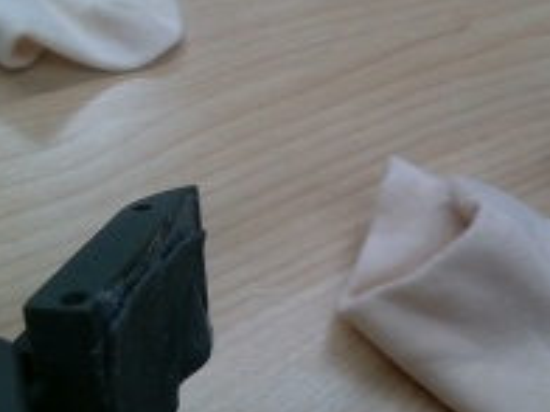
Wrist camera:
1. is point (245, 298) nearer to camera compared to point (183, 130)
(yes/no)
yes
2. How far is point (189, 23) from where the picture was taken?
approximately 22 cm
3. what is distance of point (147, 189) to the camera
approximately 17 cm
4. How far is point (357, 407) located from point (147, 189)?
approximately 8 cm
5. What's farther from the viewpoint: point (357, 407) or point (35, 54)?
point (35, 54)
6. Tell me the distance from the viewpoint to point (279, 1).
approximately 24 cm
